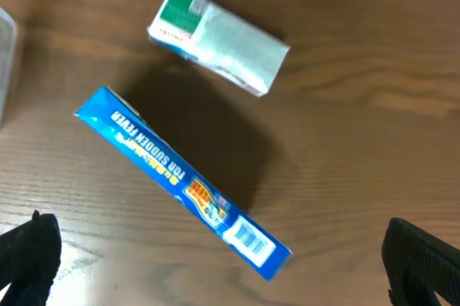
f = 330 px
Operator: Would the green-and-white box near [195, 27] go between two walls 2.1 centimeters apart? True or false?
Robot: false
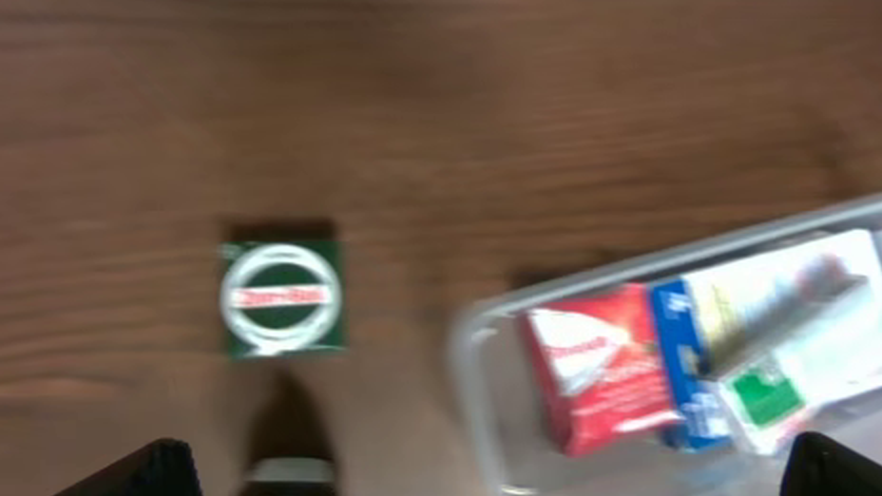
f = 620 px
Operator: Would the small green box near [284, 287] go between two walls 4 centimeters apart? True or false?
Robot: false
